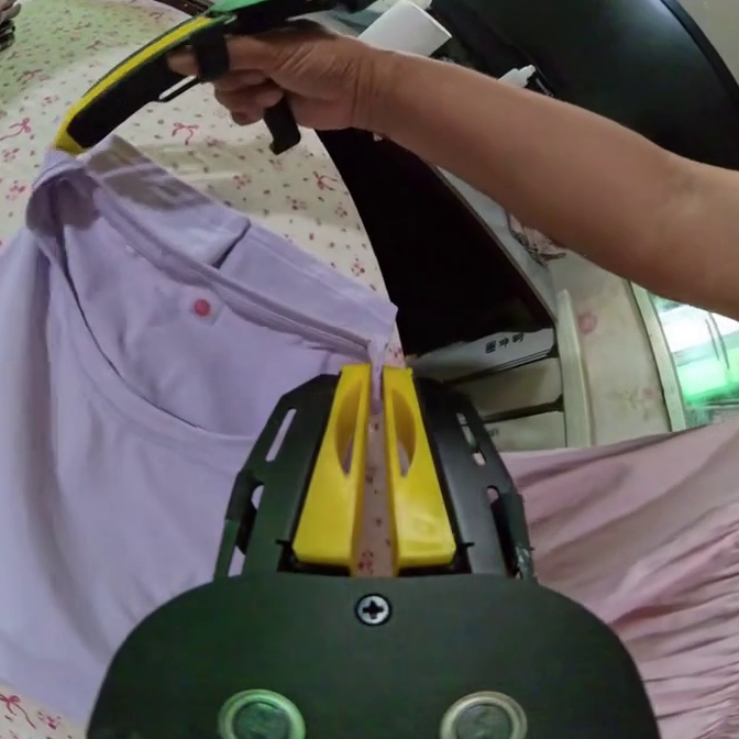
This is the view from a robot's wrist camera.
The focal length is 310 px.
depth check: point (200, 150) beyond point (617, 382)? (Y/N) N
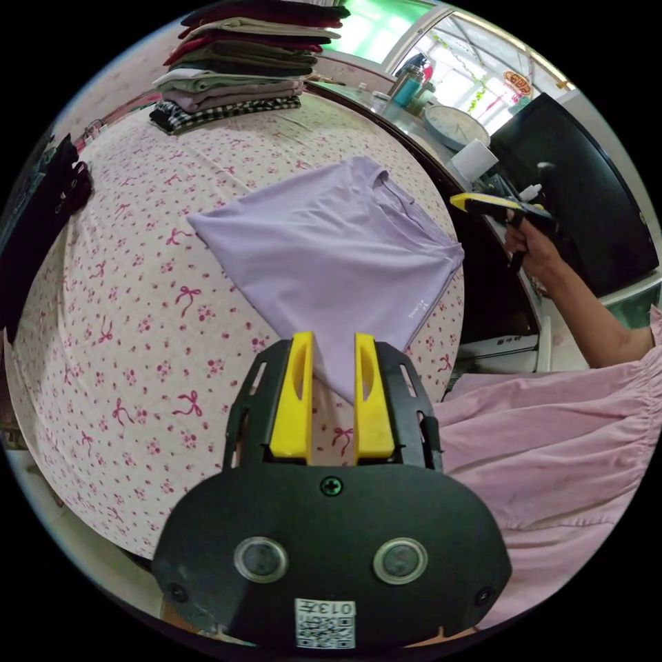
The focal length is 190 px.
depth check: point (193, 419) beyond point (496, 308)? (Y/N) N
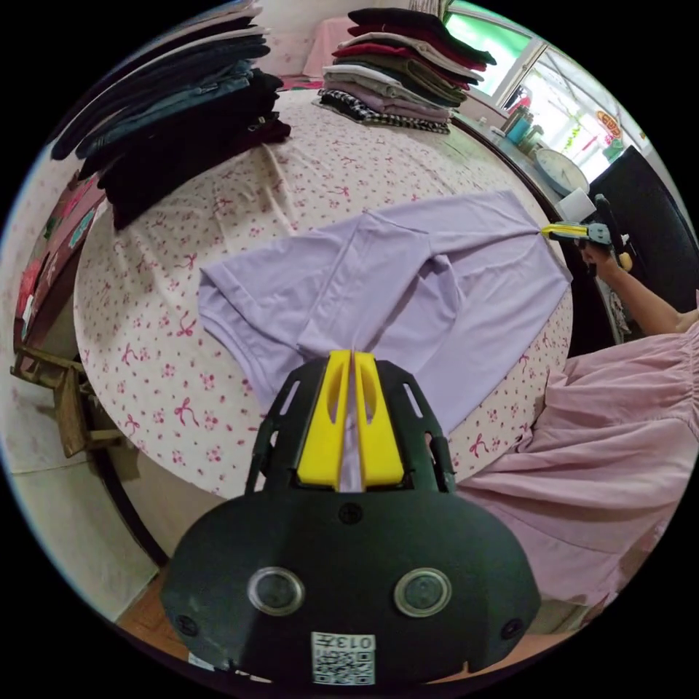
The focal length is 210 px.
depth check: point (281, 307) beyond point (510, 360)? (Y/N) N
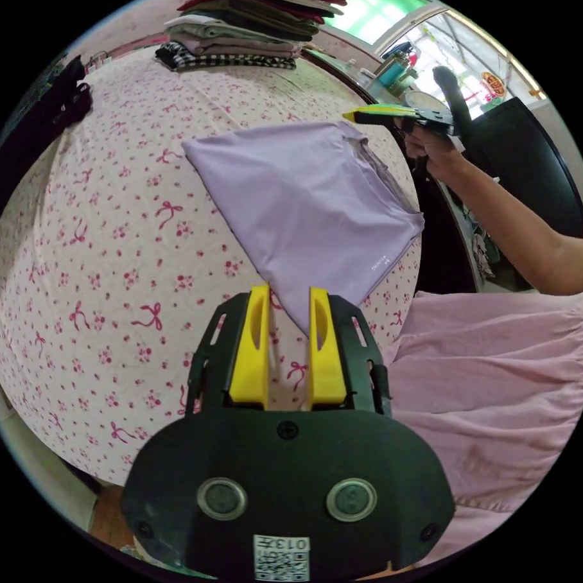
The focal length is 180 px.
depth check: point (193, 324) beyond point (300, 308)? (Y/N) N
